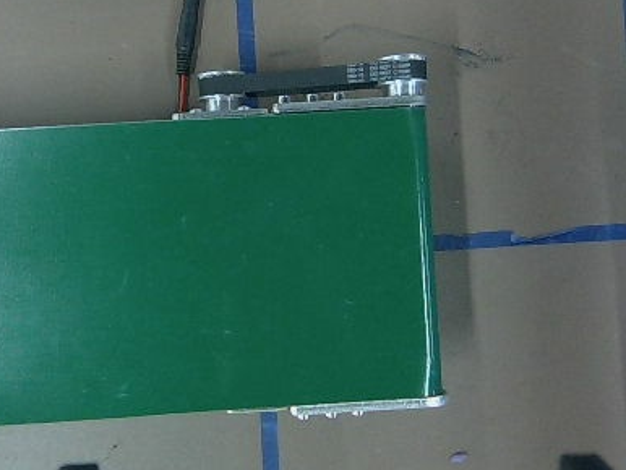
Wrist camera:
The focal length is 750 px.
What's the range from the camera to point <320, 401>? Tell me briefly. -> Estimated at 0.390 m.
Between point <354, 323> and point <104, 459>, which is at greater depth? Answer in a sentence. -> Point <104, 459> sits farther back.
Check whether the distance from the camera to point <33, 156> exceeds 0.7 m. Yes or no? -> No.
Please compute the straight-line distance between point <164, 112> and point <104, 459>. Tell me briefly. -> About 0.211 m.
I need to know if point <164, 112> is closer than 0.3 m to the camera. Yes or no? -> No.
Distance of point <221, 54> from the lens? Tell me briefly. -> Looks like 0.442 m.
